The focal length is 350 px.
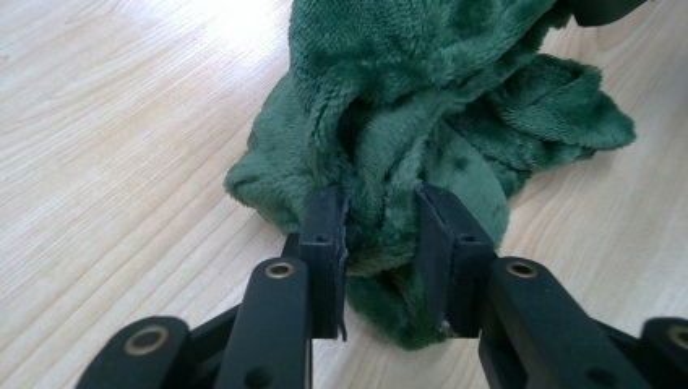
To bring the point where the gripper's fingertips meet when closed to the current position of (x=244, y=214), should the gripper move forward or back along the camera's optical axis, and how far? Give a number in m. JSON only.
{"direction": "forward", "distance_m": 0.049}

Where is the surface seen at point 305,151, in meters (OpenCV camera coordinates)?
(-0.011, -0.013, 0.103)

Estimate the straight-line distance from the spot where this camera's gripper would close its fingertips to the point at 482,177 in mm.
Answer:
40

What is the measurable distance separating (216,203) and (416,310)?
106 mm

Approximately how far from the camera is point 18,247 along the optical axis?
0.518 ft

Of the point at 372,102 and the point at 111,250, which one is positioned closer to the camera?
the point at 372,102

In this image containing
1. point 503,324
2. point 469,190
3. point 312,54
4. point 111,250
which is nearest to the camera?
point 503,324

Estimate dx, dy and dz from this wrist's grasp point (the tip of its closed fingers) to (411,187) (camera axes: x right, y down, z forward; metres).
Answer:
(0.009, -0.009, -0.018)

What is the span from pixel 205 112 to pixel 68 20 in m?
0.126

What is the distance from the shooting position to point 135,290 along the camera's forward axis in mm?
148

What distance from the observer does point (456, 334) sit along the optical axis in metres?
0.080

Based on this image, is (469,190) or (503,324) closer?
(503,324)

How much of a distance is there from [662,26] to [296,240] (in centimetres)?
26.0

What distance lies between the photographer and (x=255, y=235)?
15.8 cm

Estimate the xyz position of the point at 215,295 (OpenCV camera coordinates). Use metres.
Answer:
(-0.054, 0.042, 0.147)

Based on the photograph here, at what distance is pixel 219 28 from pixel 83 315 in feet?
0.566

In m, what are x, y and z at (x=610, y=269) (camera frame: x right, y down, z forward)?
(0.113, 0.032, 0.148)

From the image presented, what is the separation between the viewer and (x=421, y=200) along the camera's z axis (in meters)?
0.093

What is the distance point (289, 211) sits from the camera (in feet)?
0.353

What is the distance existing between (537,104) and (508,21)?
58 millimetres

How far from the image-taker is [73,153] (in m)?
0.179

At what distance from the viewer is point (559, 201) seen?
6.35 inches

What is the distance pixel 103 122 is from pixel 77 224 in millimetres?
59

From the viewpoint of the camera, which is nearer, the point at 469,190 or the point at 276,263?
the point at 276,263

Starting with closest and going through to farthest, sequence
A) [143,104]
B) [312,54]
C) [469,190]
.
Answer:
[312,54]
[469,190]
[143,104]

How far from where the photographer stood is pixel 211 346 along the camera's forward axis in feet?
0.213

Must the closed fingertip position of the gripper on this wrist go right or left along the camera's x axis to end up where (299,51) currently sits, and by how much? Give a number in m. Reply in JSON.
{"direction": "left", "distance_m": 0.021}
